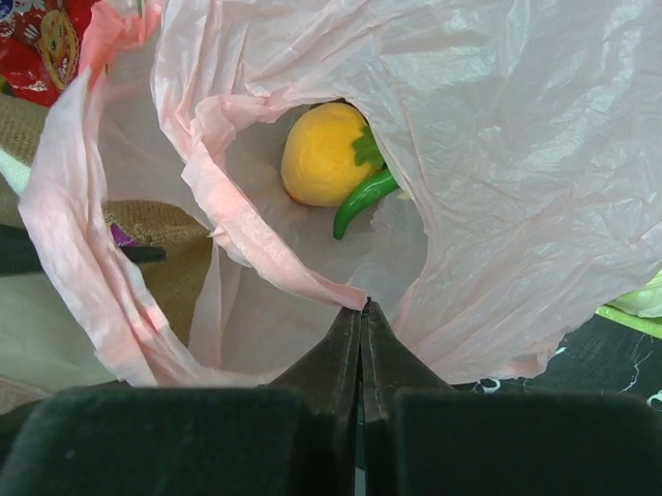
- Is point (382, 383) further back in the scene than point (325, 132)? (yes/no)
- no
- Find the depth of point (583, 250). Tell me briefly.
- Close to 17.2 cm.
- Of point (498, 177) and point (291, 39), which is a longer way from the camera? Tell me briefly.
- Probably point (498, 177).
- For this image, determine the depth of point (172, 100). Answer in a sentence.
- I'd say 14.9 cm.
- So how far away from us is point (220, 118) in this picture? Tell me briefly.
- Close to 15.4 cm.
